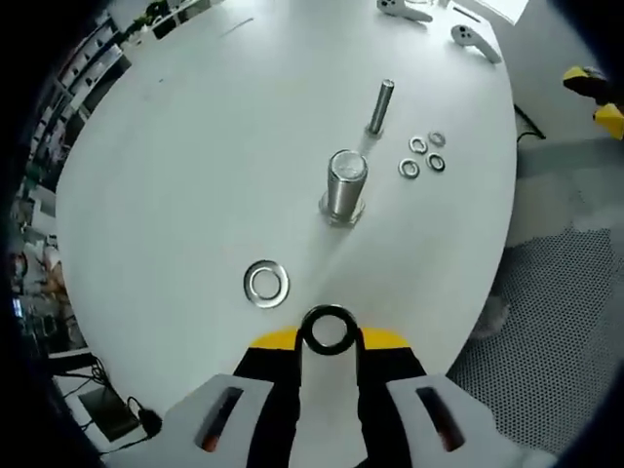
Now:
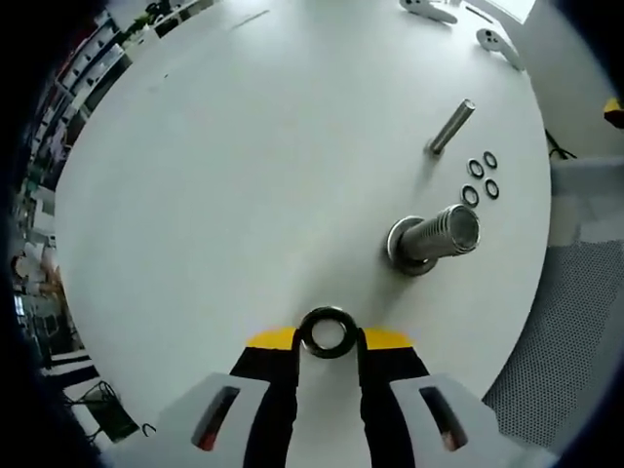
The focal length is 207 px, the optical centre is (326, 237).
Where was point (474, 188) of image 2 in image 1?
[415, 162]
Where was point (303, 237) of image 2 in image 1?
[256, 204]
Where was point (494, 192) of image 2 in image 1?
[439, 166]
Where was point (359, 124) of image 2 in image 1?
[309, 116]
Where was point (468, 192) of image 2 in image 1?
[408, 166]
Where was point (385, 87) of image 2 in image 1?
[339, 84]
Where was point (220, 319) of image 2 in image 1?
[191, 274]
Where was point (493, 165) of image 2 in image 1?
[440, 142]
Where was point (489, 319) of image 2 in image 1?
[438, 286]
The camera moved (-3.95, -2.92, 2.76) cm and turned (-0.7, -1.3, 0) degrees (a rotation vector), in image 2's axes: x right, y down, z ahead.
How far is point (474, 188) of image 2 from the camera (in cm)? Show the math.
Match in image 1: (415, 162)
Lens distortion: too large to triangulate
Depth ~ 13.9 cm
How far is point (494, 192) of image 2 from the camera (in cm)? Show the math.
Match in image 1: (439, 166)
Lens distortion: too large to triangulate
Depth ~ 13.8 cm
